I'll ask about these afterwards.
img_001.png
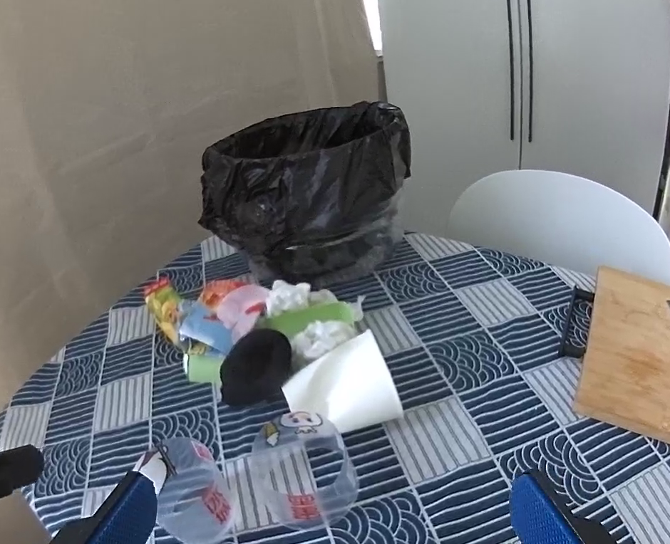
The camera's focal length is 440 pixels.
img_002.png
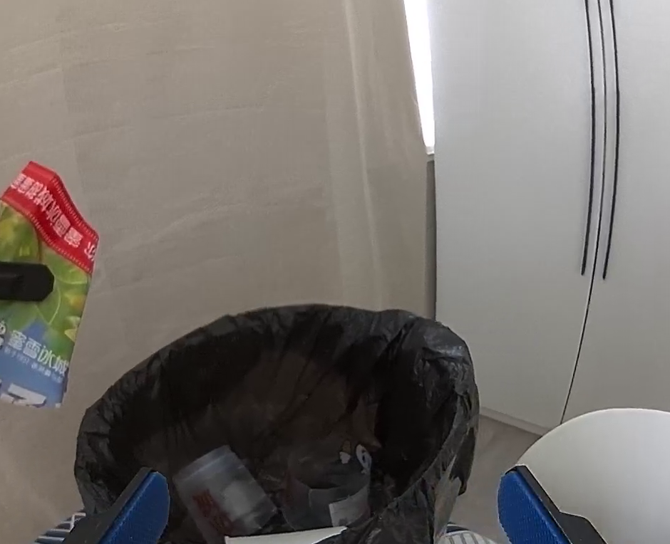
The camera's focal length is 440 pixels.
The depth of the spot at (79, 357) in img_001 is 507mm.
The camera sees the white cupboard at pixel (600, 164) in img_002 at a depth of 947mm.
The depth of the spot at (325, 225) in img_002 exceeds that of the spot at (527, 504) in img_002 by 844mm.
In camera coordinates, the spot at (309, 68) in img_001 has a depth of 1154mm.
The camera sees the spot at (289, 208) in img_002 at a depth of 839mm.
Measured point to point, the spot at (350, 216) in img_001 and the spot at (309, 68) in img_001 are 876mm apart.
